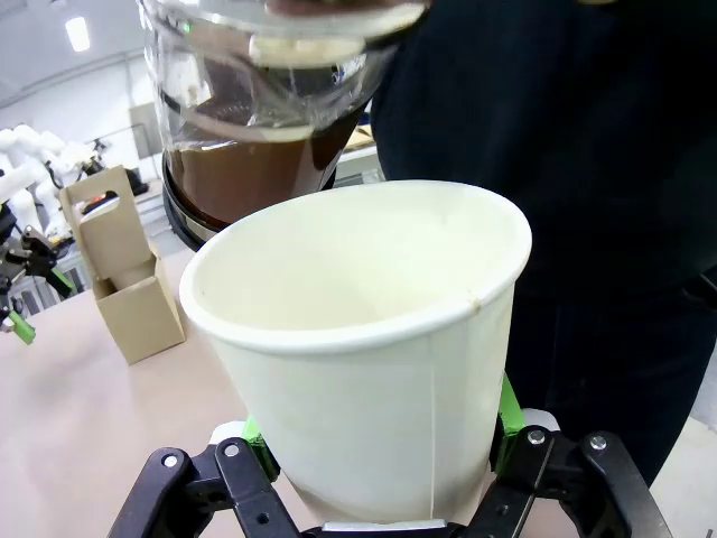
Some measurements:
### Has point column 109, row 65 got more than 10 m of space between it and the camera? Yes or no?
No

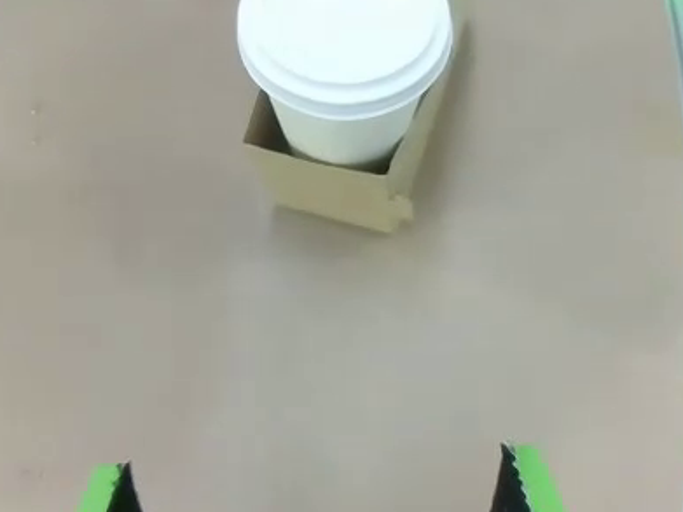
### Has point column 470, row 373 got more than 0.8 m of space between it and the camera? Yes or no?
No

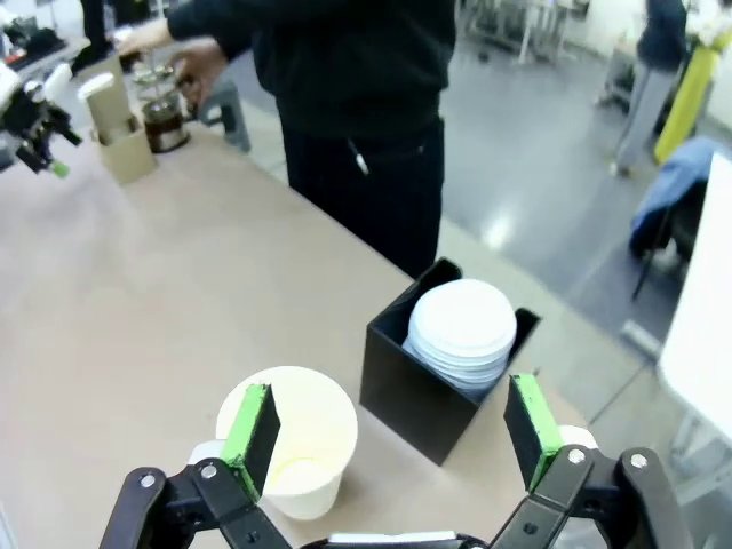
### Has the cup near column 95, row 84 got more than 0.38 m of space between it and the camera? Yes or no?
Yes

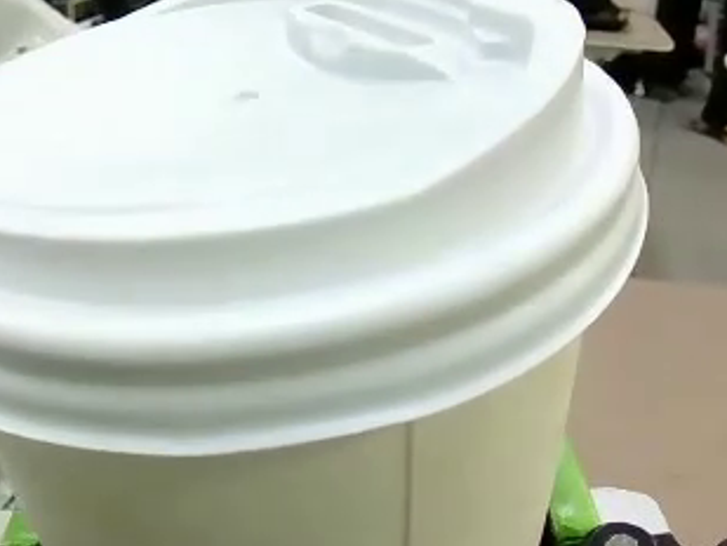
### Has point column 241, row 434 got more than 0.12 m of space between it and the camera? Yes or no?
No

